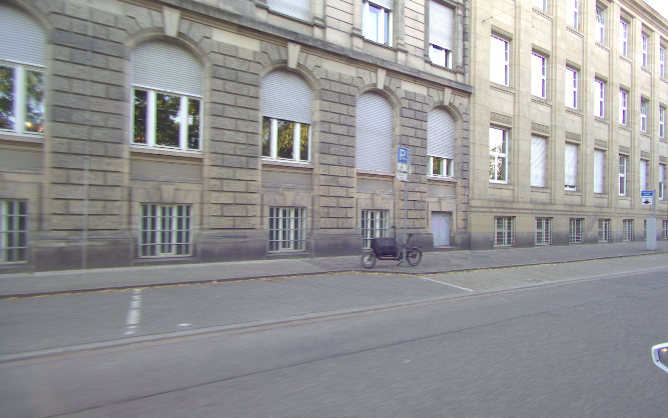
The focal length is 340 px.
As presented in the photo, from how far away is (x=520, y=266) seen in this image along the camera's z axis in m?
10.8

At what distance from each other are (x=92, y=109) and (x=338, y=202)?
7241mm

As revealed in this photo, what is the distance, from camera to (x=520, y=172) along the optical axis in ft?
55.7

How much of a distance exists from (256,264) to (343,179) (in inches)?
170

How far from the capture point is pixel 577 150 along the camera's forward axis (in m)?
20.0

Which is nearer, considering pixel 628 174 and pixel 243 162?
pixel 243 162

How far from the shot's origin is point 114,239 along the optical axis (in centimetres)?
845

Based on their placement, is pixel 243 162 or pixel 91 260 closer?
pixel 91 260

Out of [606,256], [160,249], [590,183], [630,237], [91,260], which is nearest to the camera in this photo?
[91,260]

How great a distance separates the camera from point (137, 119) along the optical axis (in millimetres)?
14774

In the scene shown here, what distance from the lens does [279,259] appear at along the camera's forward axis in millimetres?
10342

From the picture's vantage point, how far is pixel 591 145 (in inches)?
832

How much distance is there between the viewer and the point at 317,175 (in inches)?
451

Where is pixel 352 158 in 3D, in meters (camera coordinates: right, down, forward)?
(0.58, -1.80, 12.15)

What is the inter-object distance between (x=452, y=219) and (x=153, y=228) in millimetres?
11545

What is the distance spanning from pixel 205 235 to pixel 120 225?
202 centimetres

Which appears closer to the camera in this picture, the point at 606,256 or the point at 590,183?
the point at 606,256

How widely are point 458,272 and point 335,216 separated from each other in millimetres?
4349

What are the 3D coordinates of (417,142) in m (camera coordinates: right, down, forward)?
(3.25, -2.66, 13.74)

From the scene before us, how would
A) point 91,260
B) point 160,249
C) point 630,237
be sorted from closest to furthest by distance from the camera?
point 91,260 < point 160,249 < point 630,237

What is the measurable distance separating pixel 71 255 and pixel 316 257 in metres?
6.27

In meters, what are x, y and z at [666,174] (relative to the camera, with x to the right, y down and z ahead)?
(25.93, -2.79, 26.90)

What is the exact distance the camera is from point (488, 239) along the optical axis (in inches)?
615
